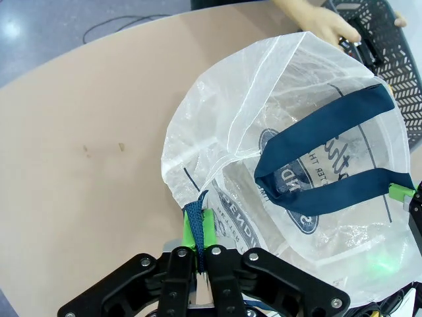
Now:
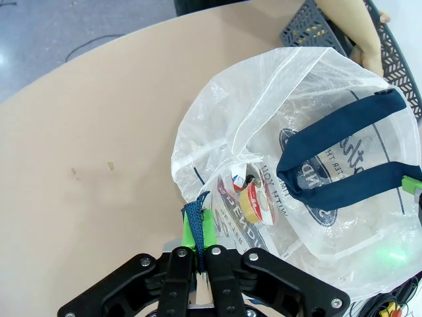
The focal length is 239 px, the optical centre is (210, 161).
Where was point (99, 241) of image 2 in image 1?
[103, 216]
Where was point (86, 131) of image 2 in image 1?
[100, 110]
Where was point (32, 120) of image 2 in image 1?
[48, 96]
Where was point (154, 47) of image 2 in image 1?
[172, 35]
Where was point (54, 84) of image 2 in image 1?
[72, 64]
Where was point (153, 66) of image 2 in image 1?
[170, 54]
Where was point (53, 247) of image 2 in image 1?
[58, 218]
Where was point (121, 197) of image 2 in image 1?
[127, 177]
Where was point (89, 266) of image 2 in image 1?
[90, 239]
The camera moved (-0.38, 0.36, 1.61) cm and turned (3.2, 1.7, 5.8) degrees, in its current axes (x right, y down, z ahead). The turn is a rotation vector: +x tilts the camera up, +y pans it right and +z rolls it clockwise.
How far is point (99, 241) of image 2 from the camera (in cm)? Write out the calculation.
Same point in image 1: (103, 216)
Lens distortion: too large to triangulate
Depth ~ 31.3 cm
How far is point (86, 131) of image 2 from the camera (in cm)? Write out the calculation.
Same point in image 1: (100, 110)
Lens distortion: too large to triangulate
Depth ~ 31.9 cm
